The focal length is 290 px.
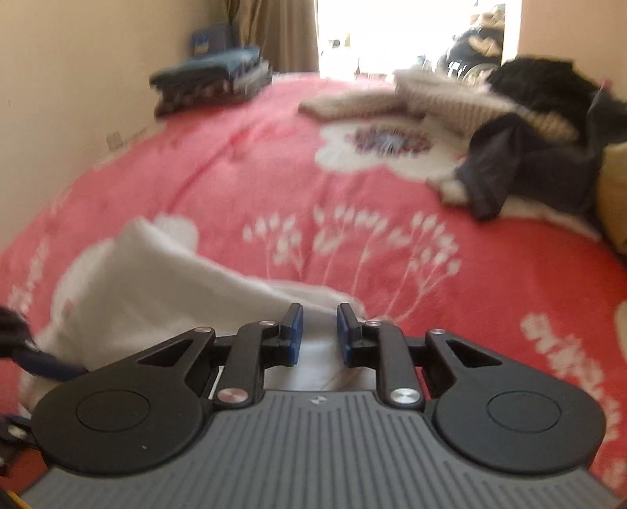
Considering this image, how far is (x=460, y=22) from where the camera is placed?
1.923 meters

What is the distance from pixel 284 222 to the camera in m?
0.291

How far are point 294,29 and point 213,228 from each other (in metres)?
1.644

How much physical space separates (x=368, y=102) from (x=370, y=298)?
0.435m

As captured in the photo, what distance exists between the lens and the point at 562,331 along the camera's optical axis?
165mm

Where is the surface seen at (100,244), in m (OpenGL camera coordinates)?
(-0.265, 0.012, -0.279)

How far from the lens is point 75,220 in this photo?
0.335 m

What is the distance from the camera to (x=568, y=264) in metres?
0.217

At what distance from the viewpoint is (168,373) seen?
0.204 feet

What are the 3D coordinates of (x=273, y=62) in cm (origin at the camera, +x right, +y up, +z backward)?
(-27.2, 114.8, -145.5)

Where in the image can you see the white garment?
(157, 298)

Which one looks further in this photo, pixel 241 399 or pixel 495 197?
pixel 495 197

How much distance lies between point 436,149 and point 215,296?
1.316ft

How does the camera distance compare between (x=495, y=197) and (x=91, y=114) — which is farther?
(x=91, y=114)

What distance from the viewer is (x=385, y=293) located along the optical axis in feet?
0.699

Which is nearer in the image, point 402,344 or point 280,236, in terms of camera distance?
point 402,344

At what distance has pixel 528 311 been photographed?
0.185 metres

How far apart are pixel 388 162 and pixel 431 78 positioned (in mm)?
252
